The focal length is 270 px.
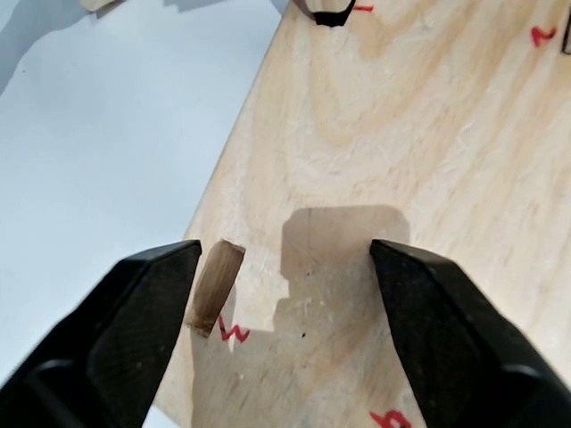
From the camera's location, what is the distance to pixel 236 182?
11.8 centimetres

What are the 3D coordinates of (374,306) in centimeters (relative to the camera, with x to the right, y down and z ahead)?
(3.3, 2.8, 9.9)

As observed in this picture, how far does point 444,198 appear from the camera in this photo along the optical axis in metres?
0.103

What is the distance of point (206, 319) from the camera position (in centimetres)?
10.9

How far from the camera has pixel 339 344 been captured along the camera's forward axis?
0.098 m

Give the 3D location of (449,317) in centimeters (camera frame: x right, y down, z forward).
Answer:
(3.6, 1.9, 6.0)

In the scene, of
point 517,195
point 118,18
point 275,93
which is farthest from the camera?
point 118,18

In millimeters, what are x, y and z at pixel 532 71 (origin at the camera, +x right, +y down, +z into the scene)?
(97, -62, 104)

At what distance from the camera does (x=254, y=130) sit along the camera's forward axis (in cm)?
12.1

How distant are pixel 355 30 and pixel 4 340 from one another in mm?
270

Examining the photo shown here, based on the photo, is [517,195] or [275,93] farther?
[275,93]

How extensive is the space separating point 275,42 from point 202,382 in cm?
15.1

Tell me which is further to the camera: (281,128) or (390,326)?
(281,128)

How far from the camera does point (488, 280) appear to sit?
0.095 m

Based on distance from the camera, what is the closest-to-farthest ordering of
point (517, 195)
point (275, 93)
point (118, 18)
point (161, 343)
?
1. point (161, 343)
2. point (517, 195)
3. point (275, 93)
4. point (118, 18)

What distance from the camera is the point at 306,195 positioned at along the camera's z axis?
0.112 metres

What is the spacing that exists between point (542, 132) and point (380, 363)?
0.104 metres

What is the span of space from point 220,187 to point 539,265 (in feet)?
0.401

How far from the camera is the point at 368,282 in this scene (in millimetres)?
102

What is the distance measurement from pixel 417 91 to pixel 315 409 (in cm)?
12.8

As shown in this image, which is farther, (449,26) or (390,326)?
(449,26)

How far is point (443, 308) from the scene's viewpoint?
61 mm
